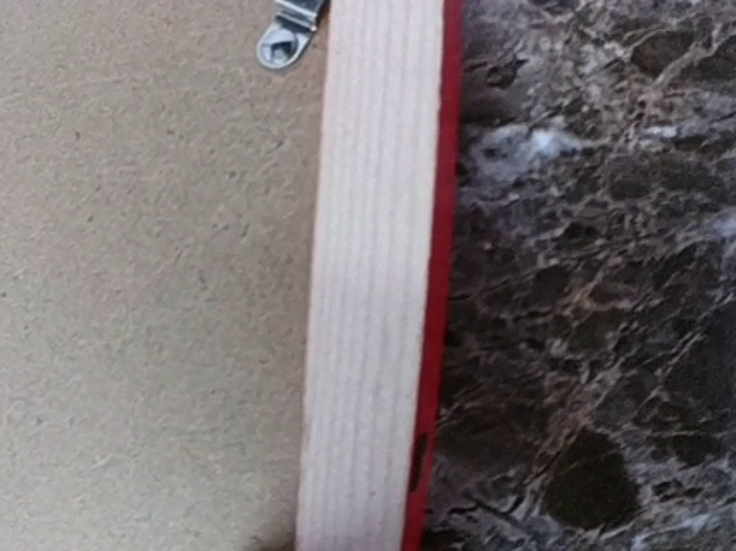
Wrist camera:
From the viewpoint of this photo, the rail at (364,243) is 7.8 centimetres away.
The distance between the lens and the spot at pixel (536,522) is 9.0 centimetres.
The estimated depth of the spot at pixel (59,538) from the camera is 10.6 centimetres.
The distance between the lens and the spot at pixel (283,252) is 9.5 centimetres.
